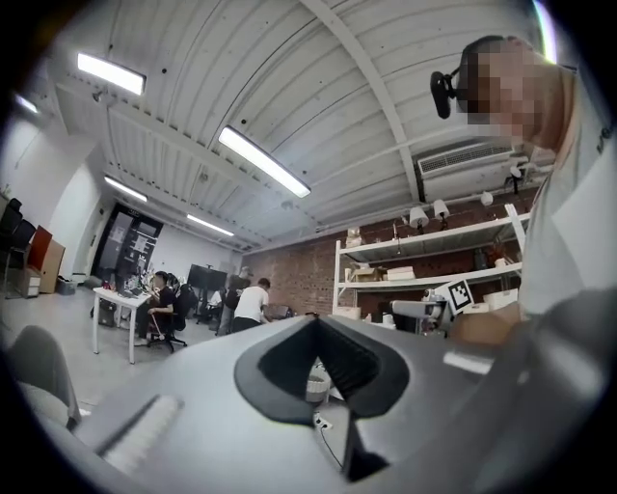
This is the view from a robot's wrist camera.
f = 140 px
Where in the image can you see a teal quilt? I can't tell, because I don't see any teal quilt.
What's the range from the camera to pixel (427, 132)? That's 113 cm.
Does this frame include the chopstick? No.
